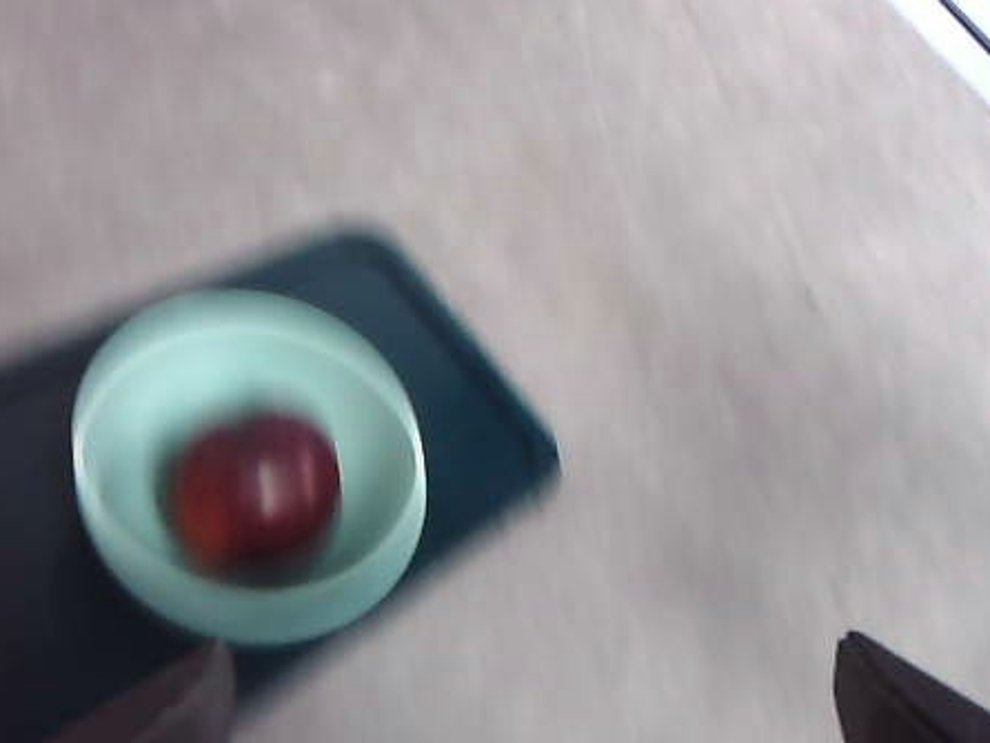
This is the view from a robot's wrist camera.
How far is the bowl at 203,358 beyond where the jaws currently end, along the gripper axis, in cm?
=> 27.2 centimeters
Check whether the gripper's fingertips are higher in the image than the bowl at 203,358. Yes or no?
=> No
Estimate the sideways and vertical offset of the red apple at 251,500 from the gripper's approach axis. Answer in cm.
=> 10.3 centimeters left, 7.9 centimeters down
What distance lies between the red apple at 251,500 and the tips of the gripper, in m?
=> 0.256 meters
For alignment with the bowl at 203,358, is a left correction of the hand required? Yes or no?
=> Yes
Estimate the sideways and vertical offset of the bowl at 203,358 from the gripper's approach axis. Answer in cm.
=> 13.1 centimeters left, 4.2 centimeters down
